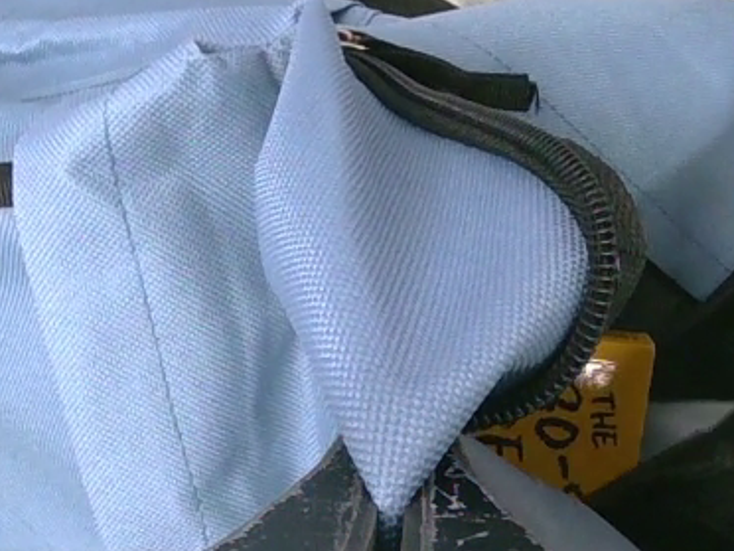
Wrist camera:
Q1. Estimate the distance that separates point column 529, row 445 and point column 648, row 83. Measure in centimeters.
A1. 12.4 centimeters

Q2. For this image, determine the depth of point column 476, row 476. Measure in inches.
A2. 4.0 inches

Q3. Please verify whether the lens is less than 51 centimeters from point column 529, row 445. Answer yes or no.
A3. yes

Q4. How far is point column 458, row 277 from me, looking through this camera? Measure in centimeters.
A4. 12.8 centimeters

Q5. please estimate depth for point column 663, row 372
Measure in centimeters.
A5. 28.3 centimeters

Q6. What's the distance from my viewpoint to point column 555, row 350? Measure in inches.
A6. 5.1 inches

